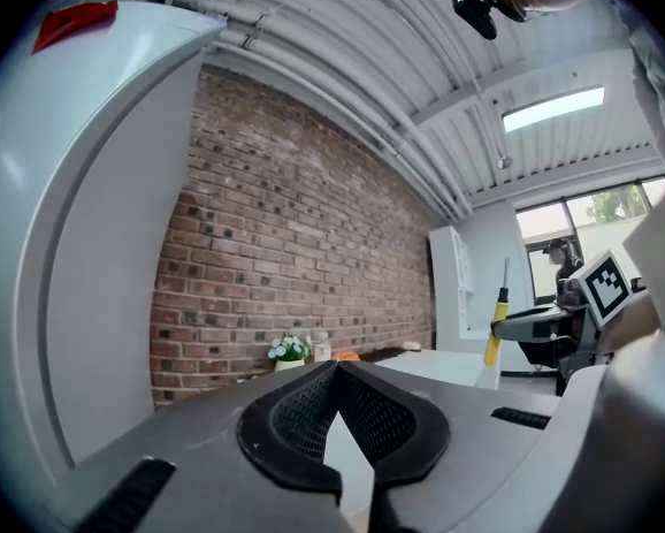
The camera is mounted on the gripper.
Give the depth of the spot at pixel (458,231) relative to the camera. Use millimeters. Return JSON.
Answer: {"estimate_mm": 2604}
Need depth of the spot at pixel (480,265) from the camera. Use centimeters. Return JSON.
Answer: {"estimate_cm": 224.7}
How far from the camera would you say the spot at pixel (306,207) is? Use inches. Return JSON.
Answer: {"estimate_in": 37.1}
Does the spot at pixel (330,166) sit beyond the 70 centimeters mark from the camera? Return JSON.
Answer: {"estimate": true}
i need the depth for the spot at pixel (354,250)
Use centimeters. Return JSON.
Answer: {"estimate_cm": 111.7}
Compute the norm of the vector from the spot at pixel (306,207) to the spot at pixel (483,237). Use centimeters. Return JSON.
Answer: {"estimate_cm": 288.2}
